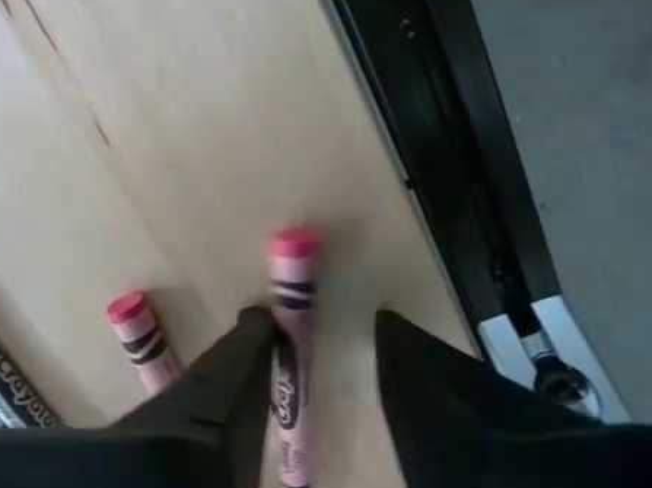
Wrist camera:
I want to know how far the surface at <282, 89> is from the camera.
Answer:
It's roughly 3.2 inches from the lens.
In this picture, how far from the camera is the surface at <425, 19>?
Answer:
About 3.1 inches from the camera.
What's the straight distance from the surface at <123, 347> over to the surface at <425, 19>?
Answer:
It comes to 3.5 inches.
